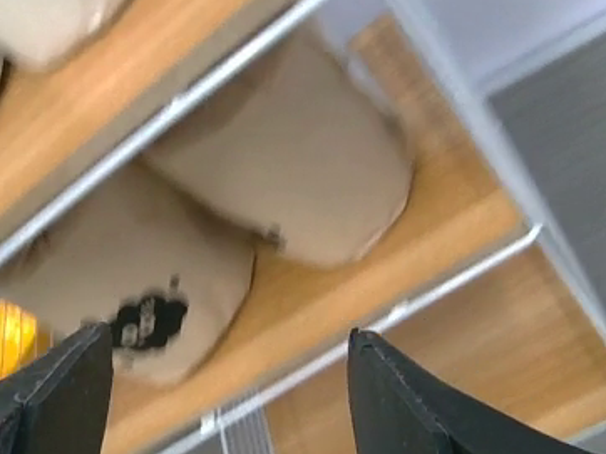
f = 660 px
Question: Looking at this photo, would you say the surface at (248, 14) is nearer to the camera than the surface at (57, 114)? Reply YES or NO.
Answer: YES

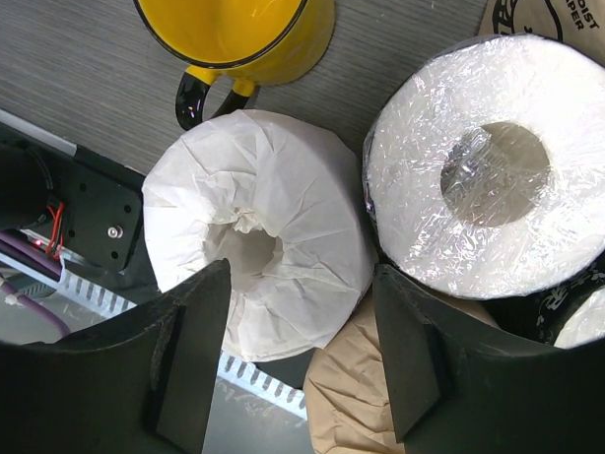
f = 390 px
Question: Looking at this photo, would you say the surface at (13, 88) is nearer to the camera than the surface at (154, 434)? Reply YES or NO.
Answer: NO

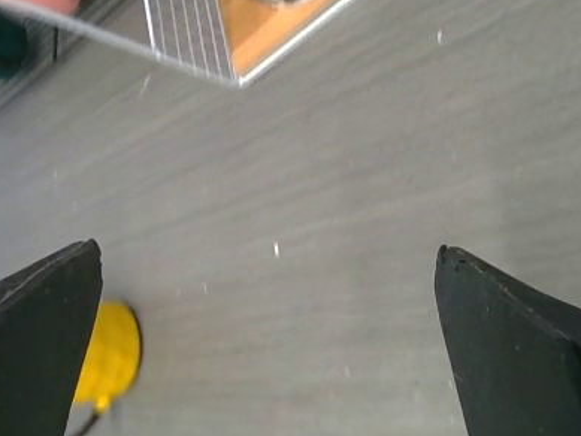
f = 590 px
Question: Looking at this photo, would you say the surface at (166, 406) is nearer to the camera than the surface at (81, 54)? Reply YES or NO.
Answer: YES

